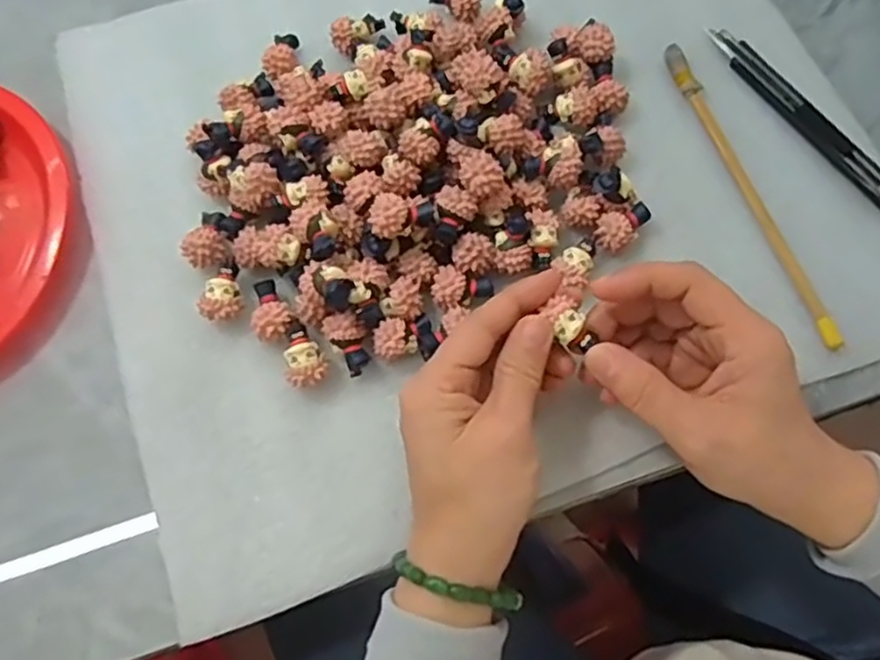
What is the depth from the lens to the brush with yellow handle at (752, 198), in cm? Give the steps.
Opposite edges: (667, 47), (837, 351)
Actual size parallel to the image plane: about 18.3 cm
Size in the image = sqrt((837 - 667)^2 + (351 - 47)^2) = 348 px
Focal length: about 700 px
Depth = focal length * actual size / size in the image = 700 * 18.3 / 348 = 36.8 cm
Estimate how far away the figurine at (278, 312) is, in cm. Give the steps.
Opposite edges: (270, 278), (270, 342)
Actual size parallel to the image plane: about 3.1 cm
Size in the image = 342 - 278 = 64 px
Depth = focal length * actual size / size in the image = 700 * 3.1 / 64 = 33.9 cm
